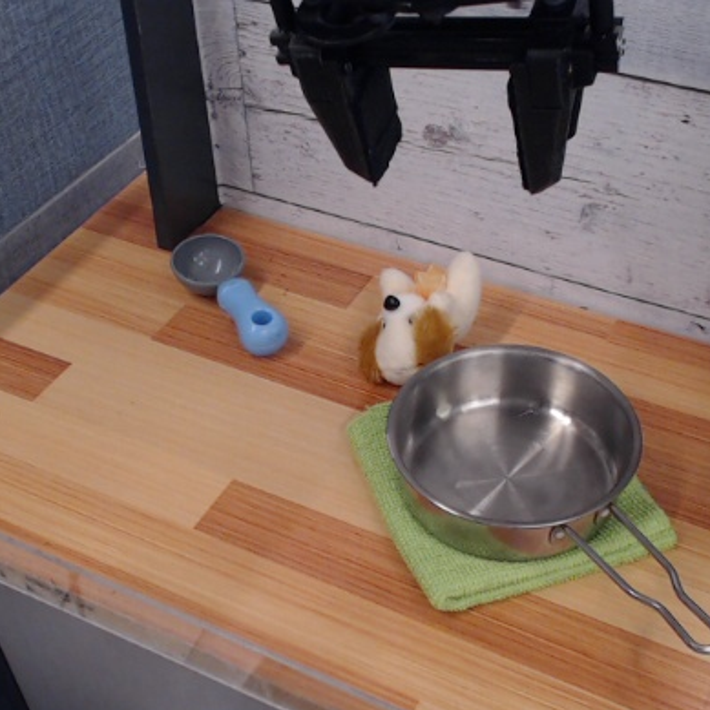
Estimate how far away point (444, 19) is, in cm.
30.8
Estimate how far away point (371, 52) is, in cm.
31.5
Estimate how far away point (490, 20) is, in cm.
30.2
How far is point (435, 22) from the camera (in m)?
0.308
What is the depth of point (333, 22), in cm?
31.4
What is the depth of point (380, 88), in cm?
34.0
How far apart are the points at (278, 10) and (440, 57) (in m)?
0.049
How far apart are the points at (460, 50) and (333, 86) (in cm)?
3.9
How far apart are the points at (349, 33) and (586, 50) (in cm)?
6.9
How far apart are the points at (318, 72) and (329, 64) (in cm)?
0.5
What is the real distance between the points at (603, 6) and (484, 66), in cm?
3.7
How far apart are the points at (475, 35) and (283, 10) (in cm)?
5.7
